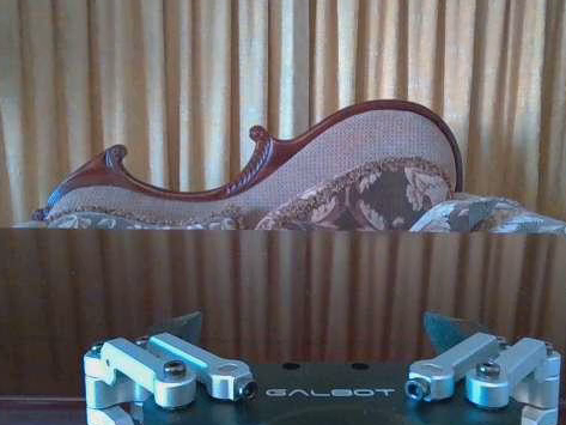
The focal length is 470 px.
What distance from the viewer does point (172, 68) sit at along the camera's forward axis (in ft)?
7.614

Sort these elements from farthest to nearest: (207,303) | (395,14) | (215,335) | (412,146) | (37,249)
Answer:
1. (395,14)
2. (412,146)
3. (37,249)
4. (207,303)
5. (215,335)

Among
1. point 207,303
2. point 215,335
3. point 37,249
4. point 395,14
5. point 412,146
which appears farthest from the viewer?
point 395,14

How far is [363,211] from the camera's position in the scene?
1.594 meters

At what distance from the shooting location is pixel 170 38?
2.297 metres

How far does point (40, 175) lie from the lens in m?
2.432

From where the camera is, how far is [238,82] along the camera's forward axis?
233.6 cm

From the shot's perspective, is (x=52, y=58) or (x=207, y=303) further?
(x=52, y=58)

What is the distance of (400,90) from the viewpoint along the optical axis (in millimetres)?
2355

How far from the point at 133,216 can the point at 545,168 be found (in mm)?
2024

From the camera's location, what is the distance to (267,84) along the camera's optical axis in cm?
230.6

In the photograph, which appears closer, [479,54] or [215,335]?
[215,335]

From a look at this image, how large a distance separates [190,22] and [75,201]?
1.065 meters

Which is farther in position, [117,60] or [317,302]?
[117,60]

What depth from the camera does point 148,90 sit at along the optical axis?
91.96 inches

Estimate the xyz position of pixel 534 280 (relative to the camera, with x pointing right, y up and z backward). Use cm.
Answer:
(26.3, -7.1, -48.1)

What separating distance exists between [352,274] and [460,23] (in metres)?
2.195

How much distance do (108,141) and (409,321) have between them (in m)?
2.269

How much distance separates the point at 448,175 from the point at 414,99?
0.701 metres

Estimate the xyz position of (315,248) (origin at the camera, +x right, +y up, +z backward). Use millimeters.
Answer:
(42, -46, -601)

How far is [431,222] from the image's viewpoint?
1.353 metres

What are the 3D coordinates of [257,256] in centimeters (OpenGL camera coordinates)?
(-3.0, -5.3, -56.3)

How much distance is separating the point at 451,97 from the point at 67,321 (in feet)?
7.586
